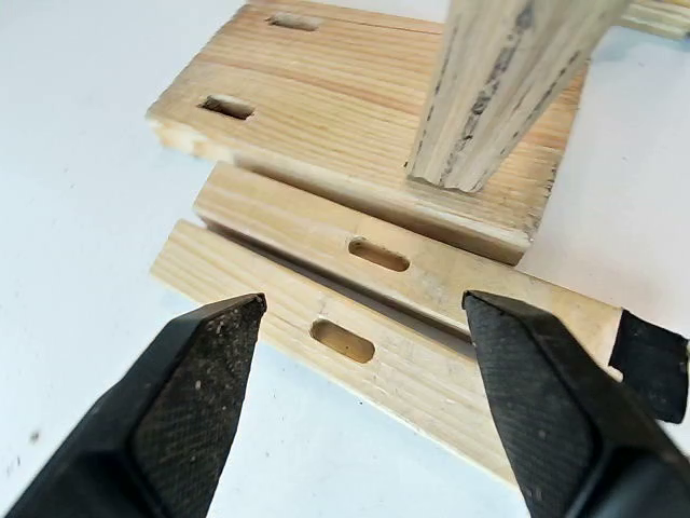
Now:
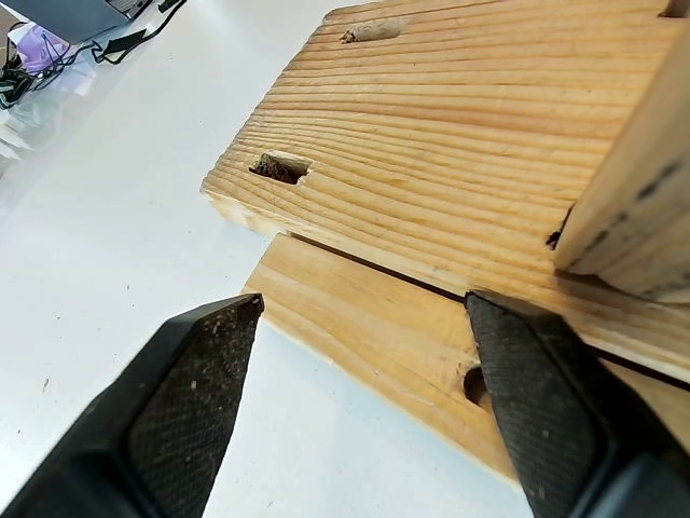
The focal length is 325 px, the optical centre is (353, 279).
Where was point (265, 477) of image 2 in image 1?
hidden
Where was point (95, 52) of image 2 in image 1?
out of view
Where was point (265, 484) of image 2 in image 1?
hidden
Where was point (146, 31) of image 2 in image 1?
out of view
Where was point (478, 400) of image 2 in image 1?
[329, 288]
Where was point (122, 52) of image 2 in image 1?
out of view
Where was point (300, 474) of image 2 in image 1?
hidden
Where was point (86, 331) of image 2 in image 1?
[19, 198]
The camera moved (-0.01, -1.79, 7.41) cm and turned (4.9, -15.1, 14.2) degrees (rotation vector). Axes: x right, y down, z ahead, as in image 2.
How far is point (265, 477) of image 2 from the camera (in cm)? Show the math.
Same point in image 1: hidden, so can't triangulate
Estimated depth ≈ 12.2 cm
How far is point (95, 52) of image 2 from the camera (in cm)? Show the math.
Same point in image 1: out of view, so can't triangulate
Estimated depth ≈ 59.5 cm
